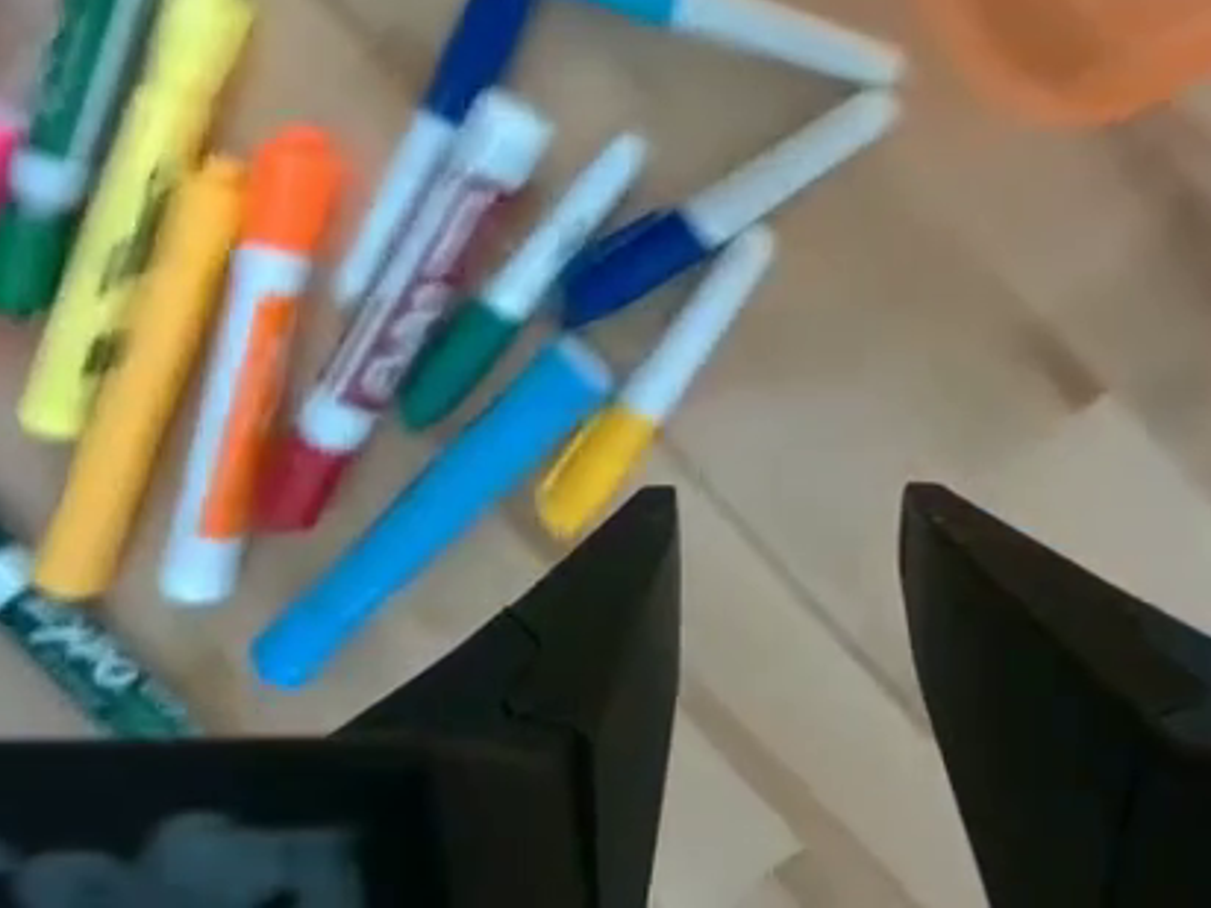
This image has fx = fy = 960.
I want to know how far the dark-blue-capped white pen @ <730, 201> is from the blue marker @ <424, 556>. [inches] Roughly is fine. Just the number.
4
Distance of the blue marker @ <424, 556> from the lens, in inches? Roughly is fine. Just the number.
9
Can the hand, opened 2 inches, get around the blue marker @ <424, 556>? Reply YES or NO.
YES
